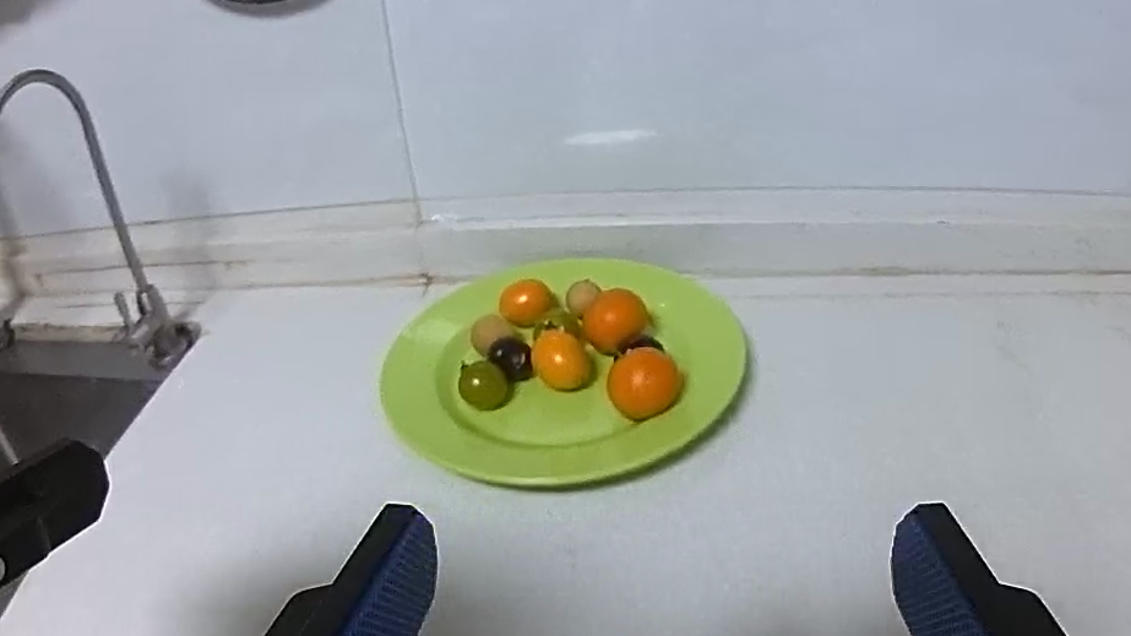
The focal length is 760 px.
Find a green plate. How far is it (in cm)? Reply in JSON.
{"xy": [547, 439], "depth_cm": 40.7}
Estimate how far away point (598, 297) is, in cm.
46.2
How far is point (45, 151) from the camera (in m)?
0.527
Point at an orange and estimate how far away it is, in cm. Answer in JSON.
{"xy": [642, 384], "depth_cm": 40.1}
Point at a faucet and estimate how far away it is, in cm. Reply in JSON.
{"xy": [152, 329], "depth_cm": 49.5}
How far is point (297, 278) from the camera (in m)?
0.574
